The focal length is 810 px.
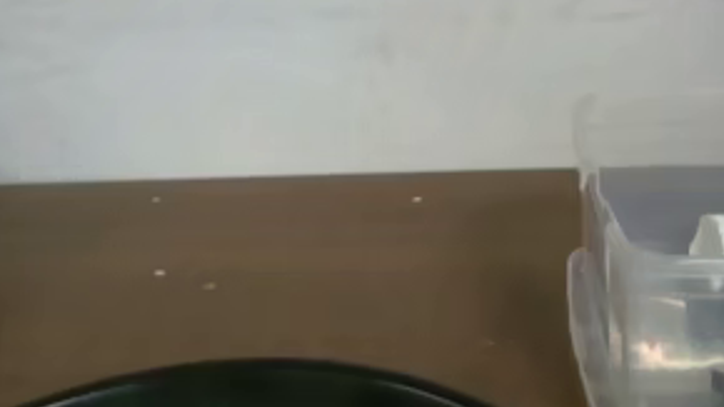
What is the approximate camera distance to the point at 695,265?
26.9 cm

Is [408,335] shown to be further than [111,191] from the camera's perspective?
No

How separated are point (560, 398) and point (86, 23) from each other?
17.58 inches

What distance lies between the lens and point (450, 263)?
49.3cm

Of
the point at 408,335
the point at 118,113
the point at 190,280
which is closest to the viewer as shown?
the point at 408,335

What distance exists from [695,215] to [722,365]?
0.175m

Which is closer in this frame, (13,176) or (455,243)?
(455,243)

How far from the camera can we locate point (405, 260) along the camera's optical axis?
1.645ft

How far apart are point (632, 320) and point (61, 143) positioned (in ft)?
1.689

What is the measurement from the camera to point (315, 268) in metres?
0.503

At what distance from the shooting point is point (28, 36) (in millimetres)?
629

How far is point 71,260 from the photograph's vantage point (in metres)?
0.546

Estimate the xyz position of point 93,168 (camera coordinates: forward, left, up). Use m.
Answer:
(0.671, 0.216, 0.027)

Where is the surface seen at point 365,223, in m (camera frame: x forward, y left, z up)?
(0.554, -0.003, -0.015)

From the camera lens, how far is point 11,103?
0.655 m

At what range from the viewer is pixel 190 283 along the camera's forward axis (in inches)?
19.75

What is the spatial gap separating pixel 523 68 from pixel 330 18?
0.142 metres

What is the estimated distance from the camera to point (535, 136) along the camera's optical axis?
0.605 metres

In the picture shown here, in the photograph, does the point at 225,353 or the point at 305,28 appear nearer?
the point at 225,353

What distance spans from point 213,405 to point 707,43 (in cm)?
41.3

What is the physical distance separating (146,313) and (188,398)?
10.9cm

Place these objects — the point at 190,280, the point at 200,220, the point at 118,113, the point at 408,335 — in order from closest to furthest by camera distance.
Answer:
the point at 408,335
the point at 190,280
the point at 200,220
the point at 118,113

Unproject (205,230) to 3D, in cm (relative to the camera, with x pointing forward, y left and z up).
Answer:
(56.6, 10.7, -2.0)
